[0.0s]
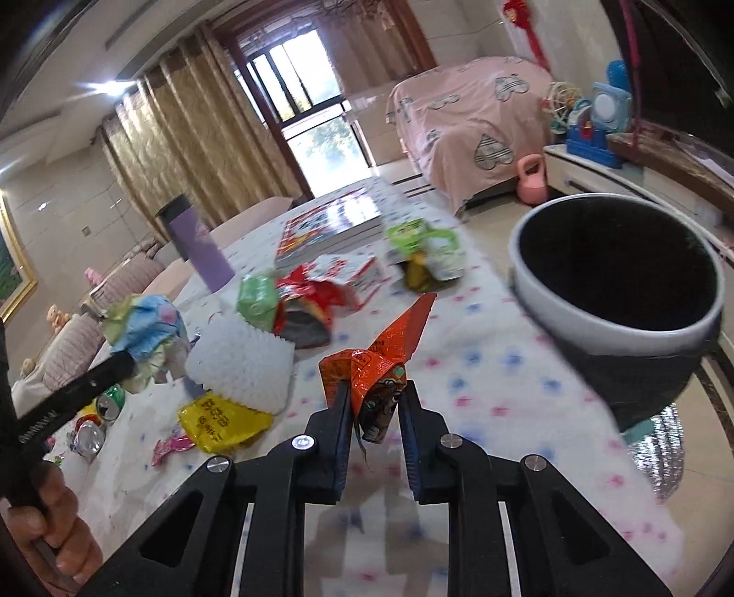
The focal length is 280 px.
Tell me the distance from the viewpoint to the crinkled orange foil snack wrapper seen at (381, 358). 0.11 m, roughly.
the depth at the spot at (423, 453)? Approximately 0.07 m.
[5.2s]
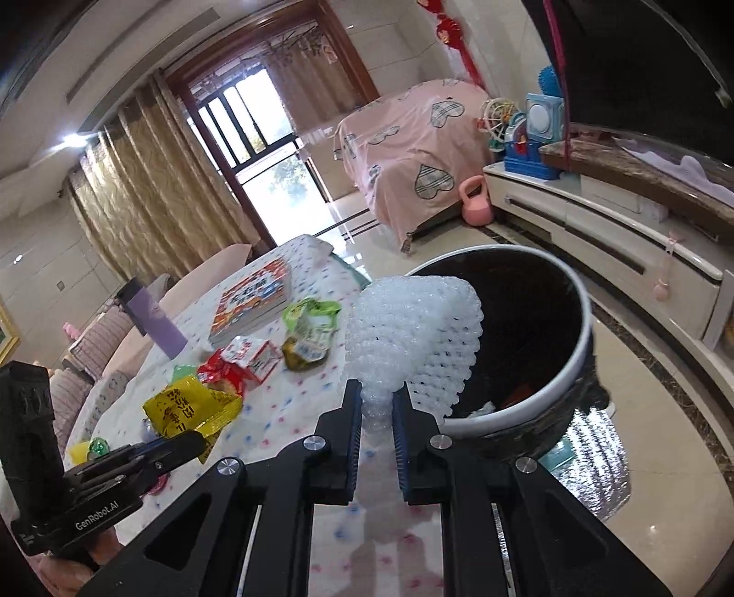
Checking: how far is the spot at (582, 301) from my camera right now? Somewhere near 0.17 m.
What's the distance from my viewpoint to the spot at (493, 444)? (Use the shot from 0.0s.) 0.13 m from the camera.
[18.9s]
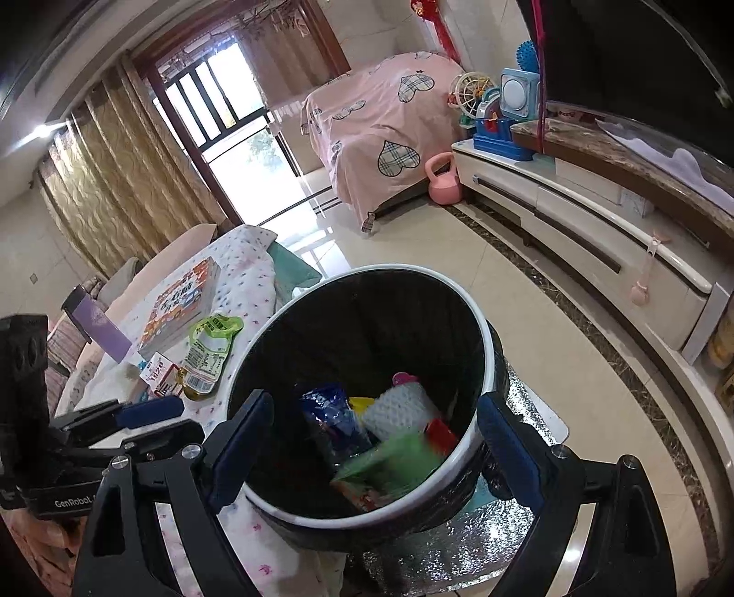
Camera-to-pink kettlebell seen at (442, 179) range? 1.23 m from the camera.
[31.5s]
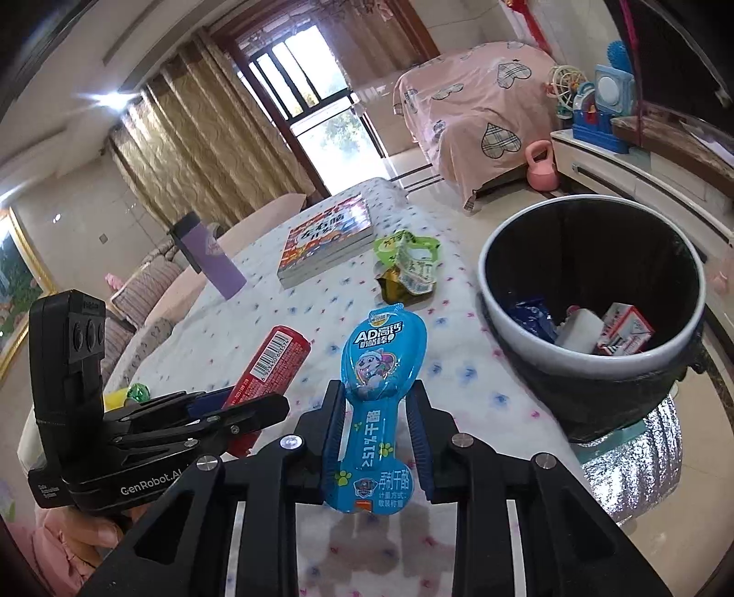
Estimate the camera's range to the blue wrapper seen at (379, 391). Approximately 0.11 m.
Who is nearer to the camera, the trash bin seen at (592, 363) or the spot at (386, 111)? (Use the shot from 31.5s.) Going with the trash bin seen at (592, 363).
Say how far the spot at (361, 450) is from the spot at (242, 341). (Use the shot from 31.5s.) Straight line: 0.33 m.
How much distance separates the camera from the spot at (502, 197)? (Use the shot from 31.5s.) It's roughly 1.26 m from the lens.
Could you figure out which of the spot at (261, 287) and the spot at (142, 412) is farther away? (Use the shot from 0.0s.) My answer is the spot at (142, 412).
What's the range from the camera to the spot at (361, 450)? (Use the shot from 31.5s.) Estimated at 0.10 m.
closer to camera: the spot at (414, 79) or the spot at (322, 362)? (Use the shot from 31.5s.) The spot at (322, 362) is the nearer one.
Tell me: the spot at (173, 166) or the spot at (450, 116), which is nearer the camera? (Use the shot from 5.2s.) The spot at (450, 116).
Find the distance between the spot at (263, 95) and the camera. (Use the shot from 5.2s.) Around 2.57 m.
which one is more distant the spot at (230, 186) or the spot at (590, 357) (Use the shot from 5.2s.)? Farther: the spot at (230, 186)
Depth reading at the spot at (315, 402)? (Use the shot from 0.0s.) It's 0.20 m away.
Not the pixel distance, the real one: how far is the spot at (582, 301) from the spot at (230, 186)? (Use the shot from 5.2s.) Roughly 2.54 m in a straight line.
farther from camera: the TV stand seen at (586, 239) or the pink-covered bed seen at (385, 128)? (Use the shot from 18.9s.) That would be the pink-covered bed.
